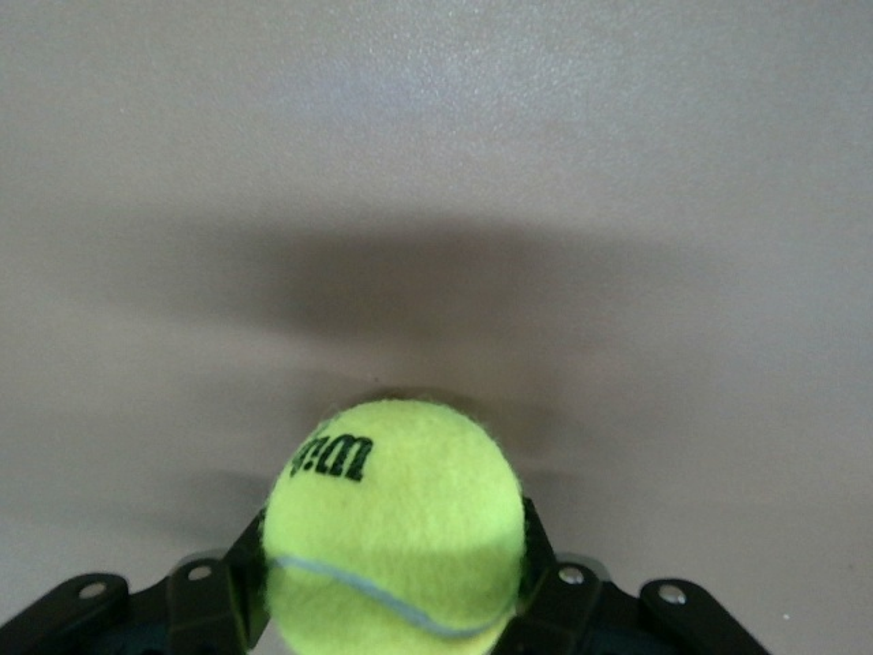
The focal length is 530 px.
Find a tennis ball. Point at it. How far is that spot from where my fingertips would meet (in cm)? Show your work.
Where the fingertips would meet: pixel (405, 521), depth ≈ 16.4 cm
Tennis ball: pixel (396, 512), depth ≈ 10.6 cm
Forward = object depth - fingertip depth = 10.6 - 16.4 = -5.8 cm
Right of the fingertips ≈ 0.2 cm
Down from the fingertips ≈ -2.3 cm
Distance = sqrt(forward^2 + right^2 + down^2) = sqrt((-5.8)^2 + 0.2^2 + (-2.3)^2) = 6.2 cm
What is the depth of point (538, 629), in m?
0.090
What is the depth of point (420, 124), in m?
0.133
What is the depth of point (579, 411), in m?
0.156
